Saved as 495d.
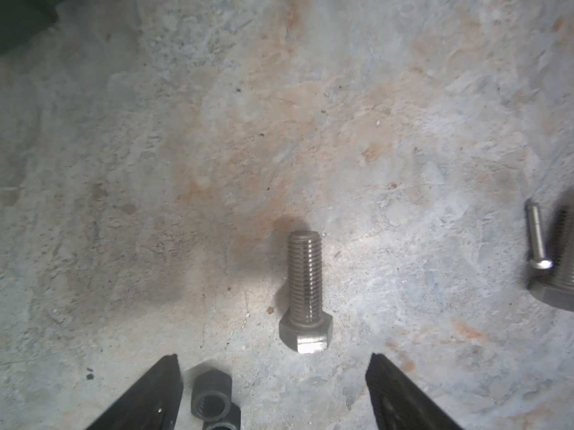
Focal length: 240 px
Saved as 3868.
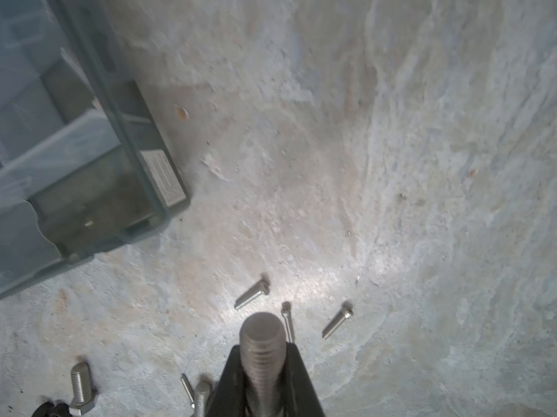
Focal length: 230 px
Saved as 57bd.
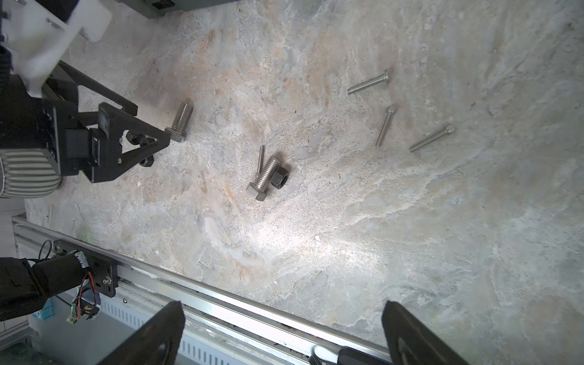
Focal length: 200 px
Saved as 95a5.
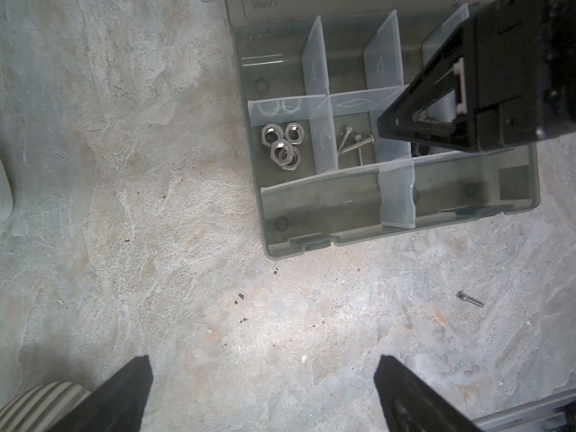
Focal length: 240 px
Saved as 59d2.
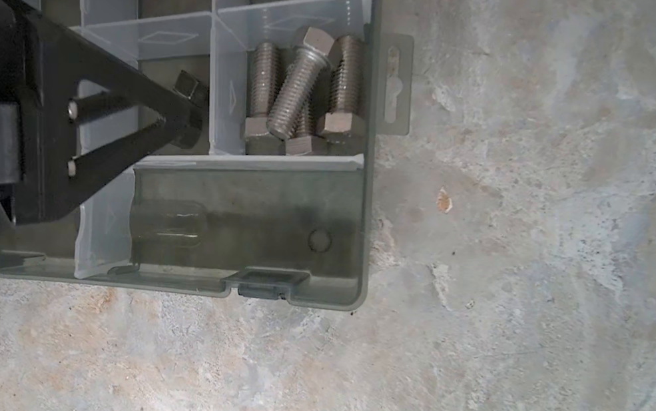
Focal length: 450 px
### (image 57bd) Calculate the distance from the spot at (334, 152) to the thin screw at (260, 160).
Approx. 3.5 inches.

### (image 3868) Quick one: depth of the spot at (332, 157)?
Approx. 6.5 inches.

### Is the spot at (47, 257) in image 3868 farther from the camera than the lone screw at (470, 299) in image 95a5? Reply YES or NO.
NO.

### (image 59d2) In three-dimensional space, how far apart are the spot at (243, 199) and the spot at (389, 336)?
Approx. 4.5 inches.

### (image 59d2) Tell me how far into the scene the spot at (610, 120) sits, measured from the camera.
Approx. 9.9 inches.

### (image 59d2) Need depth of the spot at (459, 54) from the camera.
Approx. 10.2 inches.

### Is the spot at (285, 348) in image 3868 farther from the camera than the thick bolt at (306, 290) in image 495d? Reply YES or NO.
NO.

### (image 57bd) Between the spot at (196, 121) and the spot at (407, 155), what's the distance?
Approx. 10.3 inches.

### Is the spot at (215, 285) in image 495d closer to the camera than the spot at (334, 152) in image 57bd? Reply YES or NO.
YES.

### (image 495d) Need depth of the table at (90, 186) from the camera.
Approx. 3.8 inches.

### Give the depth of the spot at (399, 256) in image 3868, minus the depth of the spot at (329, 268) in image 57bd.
-2.4 inches.

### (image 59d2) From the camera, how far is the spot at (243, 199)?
Approx. 10.7 inches.

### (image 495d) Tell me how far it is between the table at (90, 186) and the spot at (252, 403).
Approx. 5.4 inches.

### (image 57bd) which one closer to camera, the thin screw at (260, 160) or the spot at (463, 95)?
The spot at (463, 95).

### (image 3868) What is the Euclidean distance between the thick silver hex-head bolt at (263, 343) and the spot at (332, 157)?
Approx. 4.9 inches.

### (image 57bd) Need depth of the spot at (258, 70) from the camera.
Approx. 9.4 inches.

